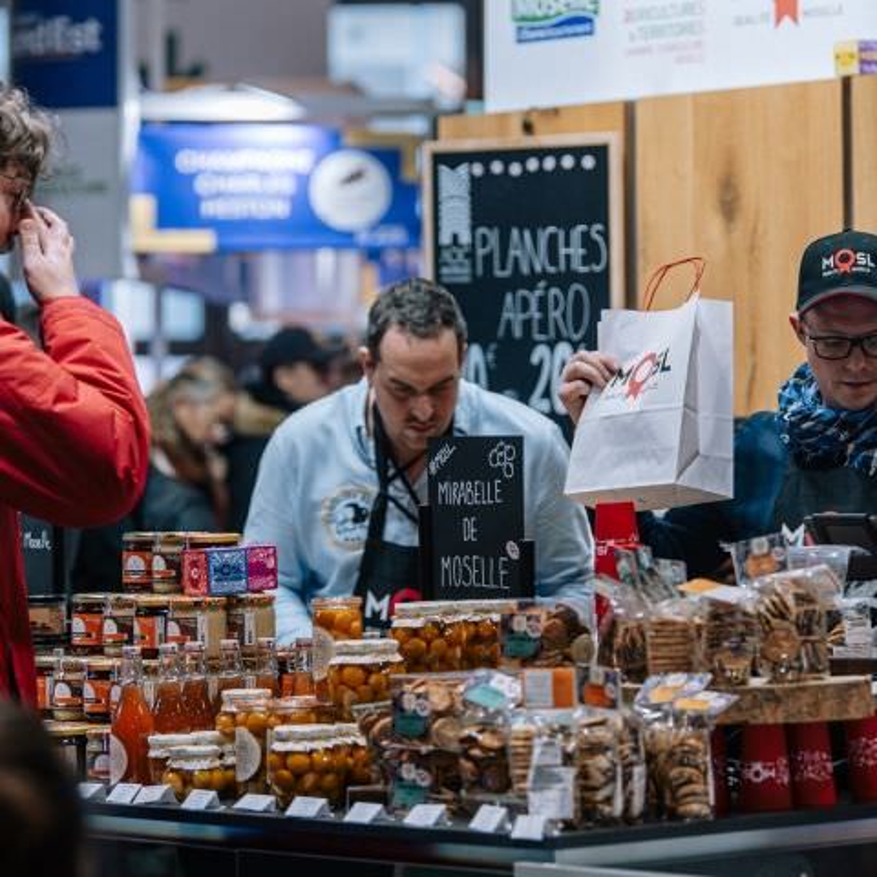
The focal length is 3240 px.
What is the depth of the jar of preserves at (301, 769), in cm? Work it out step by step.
Edges: (285, 725), (285, 805)
Physical size: about 12.8 cm
Apparent size = 805 - 725 = 80 px
Depth = focal length * physical size / apparent size = 3240 * 12.8 / 80 = 518.4 cm
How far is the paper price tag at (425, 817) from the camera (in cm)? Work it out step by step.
Edges: (403, 819), (447, 819)
Physical size: about 6.6 cm
Apparent size = 447 - 403 = 44 px
Depth = focal length * physical size / apparent size = 3240 * 6.6 / 44 = 486.0 cm
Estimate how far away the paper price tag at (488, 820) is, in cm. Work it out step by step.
Edges: (470, 820), (508, 820)
Physical size: about 5.4 cm
Apparent size = 508 - 470 = 38 px
Depth = focal length * physical size / apparent size = 3240 * 5.4 / 38 = 460.4 cm
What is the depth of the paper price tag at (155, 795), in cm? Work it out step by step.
Edges: (133, 800), (177, 800)
Physical size: about 7.3 cm
Apparent size = 177 - 133 = 44 px
Depth = focal length * physical size / apparent size = 3240 * 7.3 / 44 = 537.5 cm
